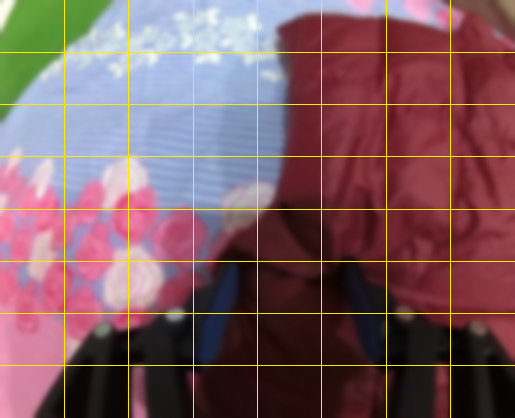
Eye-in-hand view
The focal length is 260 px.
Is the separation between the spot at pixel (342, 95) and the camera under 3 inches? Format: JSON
{"result": false}
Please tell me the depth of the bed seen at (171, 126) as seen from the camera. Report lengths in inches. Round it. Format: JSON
{"result_in": 6}
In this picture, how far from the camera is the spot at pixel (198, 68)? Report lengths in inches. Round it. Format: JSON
{"result_in": 7}
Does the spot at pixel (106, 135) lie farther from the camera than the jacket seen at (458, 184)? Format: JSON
{"result": true}
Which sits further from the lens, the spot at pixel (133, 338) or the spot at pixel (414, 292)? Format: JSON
{"result": "spot at pixel (414, 292)"}
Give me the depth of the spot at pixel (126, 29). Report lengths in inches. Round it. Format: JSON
{"result_in": 7}
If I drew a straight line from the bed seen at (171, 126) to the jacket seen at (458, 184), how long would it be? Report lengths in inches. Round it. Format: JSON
{"result_in": 7}
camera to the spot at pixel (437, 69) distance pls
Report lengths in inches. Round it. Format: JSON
{"result_in": 5}
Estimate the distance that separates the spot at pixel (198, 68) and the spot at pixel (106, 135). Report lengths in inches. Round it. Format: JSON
{"result_in": 3}
